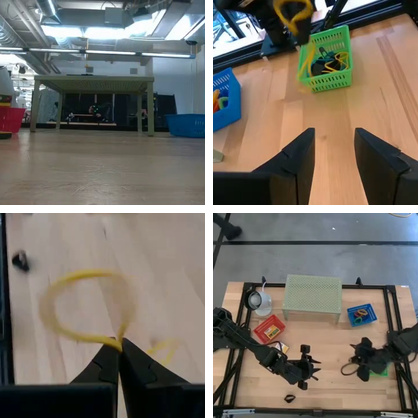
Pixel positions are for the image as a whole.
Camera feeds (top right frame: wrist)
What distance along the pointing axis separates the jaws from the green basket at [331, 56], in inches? 13.5 inches
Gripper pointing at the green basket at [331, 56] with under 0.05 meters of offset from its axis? yes
